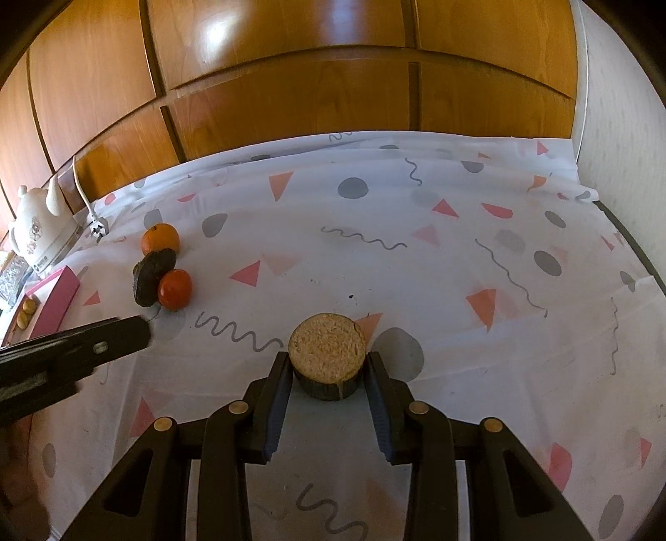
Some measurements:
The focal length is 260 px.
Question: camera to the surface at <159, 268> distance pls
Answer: About 6.1 in.

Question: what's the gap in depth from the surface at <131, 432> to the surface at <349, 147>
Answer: It's 8.5 in farther away.

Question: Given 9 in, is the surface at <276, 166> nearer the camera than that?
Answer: No.

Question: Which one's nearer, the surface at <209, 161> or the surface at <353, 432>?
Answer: I'd say the surface at <353, 432>.

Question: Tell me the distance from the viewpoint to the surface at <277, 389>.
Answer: That's 3.4 in.

